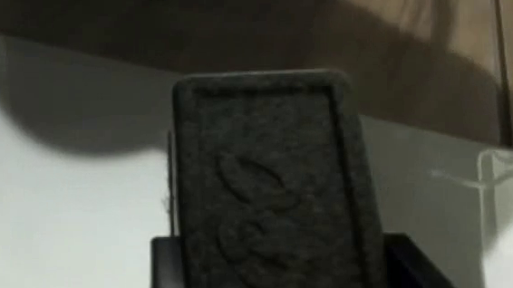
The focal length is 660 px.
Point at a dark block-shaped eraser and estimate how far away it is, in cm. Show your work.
Position in the image: (274, 181)
Edges: (182, 269), (380, 230)
Size in pixels = sqrt((380 - 182)^2 + (269 - 230)^2) = 202 px
Actual size ≈ 4.9 cm
Depth = focal length * actual size / size in pixels = 660 * 4.9 / 202 = 16.0 cm
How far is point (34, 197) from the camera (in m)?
0.440
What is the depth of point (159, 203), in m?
0.441
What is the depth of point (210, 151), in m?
0.170
